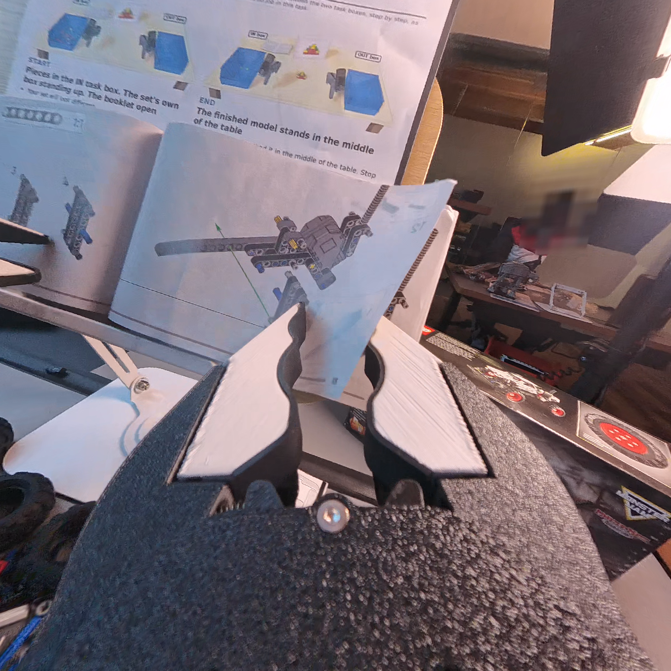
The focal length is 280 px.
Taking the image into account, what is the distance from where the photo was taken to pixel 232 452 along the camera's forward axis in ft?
0.219

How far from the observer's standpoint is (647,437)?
0.241 meters

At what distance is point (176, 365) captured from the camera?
169mm

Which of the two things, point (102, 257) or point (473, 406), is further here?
point (102, 257)

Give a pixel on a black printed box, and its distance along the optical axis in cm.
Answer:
(544, 406), 24.8 cm

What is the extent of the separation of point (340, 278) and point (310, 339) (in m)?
0.037

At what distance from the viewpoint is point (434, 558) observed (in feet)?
0.152

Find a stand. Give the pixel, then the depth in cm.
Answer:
(83, 432), 28.4 cm

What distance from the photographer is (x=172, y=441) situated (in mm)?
69

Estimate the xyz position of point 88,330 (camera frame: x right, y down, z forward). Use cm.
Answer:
(-15.4, -0.3, 17.6)

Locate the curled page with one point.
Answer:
(254, 225)

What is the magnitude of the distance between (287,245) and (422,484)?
0.140m

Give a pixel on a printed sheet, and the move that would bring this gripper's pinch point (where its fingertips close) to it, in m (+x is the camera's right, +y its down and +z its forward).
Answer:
(283, 91), offset (-0.033, -0.139, 0.024)

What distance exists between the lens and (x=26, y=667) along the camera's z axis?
0.039 metres

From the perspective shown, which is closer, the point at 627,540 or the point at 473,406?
the point at 473,406

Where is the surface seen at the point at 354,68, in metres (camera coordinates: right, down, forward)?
(0.012, -0.164, 0.173)

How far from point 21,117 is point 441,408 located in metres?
0.311

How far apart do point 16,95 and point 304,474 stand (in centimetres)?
37.9

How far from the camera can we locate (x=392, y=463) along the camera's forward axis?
2.74 inches

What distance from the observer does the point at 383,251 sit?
0.122 meters

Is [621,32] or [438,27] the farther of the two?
[621,32]
